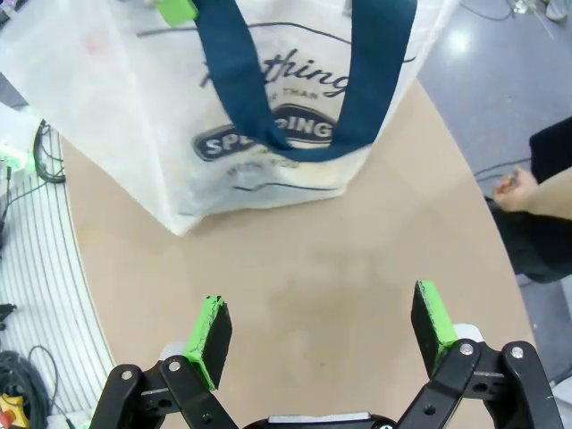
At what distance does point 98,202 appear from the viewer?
0.456 metres

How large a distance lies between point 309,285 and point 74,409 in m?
0.687

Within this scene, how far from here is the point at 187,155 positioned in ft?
0.910

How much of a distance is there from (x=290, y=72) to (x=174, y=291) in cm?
33.6

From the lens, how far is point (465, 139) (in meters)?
1.308

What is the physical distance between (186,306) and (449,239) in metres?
0.383

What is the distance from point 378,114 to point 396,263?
239mm

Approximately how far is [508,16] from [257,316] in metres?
2.275

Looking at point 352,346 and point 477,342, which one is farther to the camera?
point 352,346

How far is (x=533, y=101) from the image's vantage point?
1.315 meters

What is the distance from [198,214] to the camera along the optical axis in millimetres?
385

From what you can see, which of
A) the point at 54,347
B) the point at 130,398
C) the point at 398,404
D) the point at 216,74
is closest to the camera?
the point at 130,398

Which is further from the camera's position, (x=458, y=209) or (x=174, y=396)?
(x=458, y=209)

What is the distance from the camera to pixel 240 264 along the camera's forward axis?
1.415 ft

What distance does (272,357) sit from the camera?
40.9 cm

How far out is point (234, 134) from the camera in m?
0.270

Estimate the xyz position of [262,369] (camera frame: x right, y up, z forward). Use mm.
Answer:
(-33, -202, 407)

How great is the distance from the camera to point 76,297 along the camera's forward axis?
0.612m

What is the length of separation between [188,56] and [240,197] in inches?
8.56

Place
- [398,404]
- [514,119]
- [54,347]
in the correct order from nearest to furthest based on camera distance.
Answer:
[398,404] < [54,347] < [514,119]

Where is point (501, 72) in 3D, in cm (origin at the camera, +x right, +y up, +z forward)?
(117.3, 80.6, 135.1)

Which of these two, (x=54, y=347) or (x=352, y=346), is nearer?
(x=352, y=346)

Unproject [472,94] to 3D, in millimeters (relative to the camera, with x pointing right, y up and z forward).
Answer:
(927, 631, 1341)
